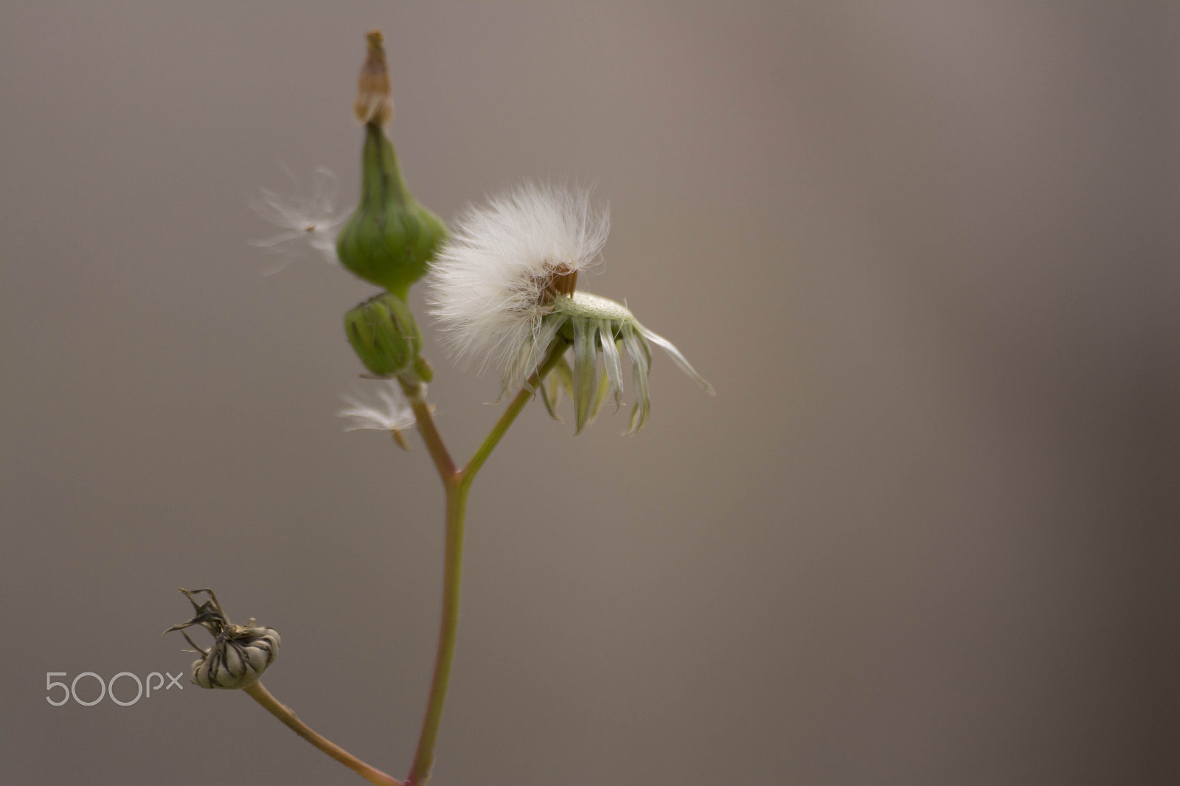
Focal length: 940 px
- Distance (the white fluffy pappus near x=510, y=268, the dried seed pod near x=228, y=647): 36mm
- the dried seed pod depth from viewpoint: 69mm
- distance from camera to the green sepal cluster near x=389, y=224: 68mm
- the dried brown bud tip range from camera: 67mm
